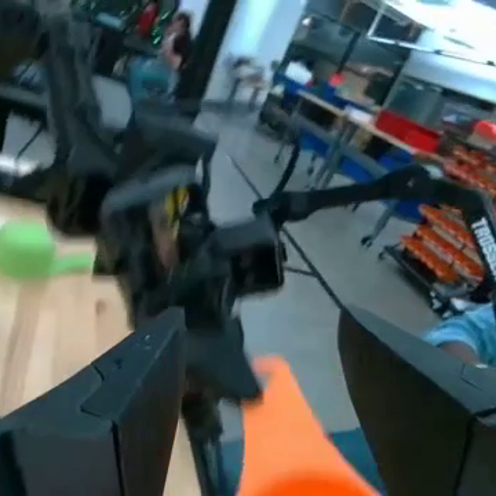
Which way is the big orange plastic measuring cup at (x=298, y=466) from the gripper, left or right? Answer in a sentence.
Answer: The big orange plastic measuring cup at (x=298, y=466) lies to the gripper's right.
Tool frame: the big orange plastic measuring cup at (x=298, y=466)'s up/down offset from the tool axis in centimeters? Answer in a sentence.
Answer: Relative to where the jaws point in the wrist view, the big orange plastic measuring cup at (x=298, y=466) is 9.7 centimeters down.
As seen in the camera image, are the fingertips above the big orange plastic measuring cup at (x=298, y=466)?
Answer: Yes.
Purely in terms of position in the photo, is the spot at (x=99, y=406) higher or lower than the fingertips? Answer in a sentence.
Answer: The spot at (x=99, y=406) is lower in the photo.
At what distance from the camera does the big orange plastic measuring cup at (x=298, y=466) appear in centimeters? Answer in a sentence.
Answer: The big orange plastic measuring cup at (x=298, y=466) is at a depth of 19.2 centimeters.
